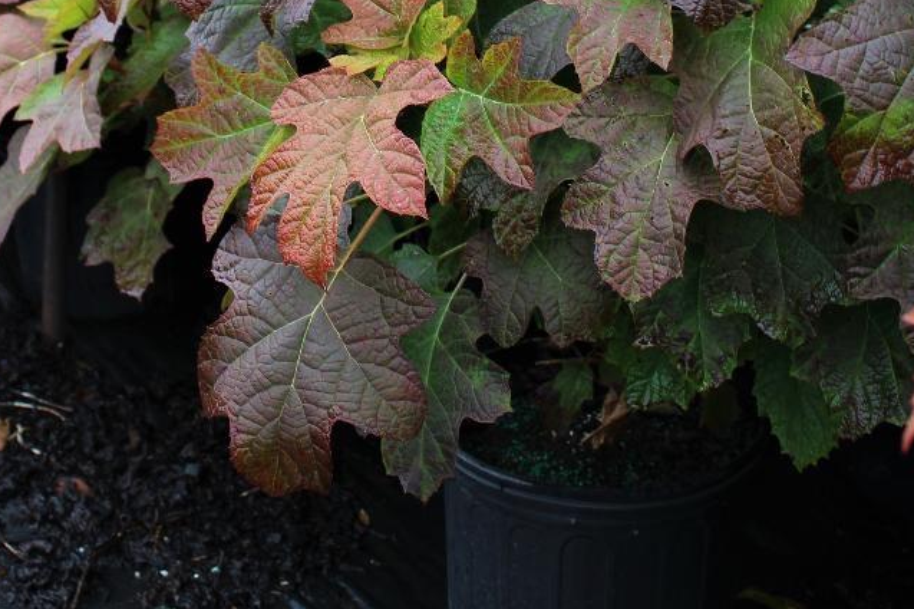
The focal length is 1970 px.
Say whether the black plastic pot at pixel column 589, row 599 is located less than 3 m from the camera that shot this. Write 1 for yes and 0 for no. 1
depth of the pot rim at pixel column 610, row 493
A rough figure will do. Roughly 1.8 m.
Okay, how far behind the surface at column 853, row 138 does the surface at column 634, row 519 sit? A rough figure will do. Approximately 0.3 m.
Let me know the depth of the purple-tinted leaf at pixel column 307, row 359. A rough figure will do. It's about 1.6 m away.
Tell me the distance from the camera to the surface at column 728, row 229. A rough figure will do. 1.6 m from the camera.
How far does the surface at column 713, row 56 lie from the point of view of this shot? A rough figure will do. About 1.5 m.
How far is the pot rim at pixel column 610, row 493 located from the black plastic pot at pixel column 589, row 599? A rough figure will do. Close to 0.1 m.
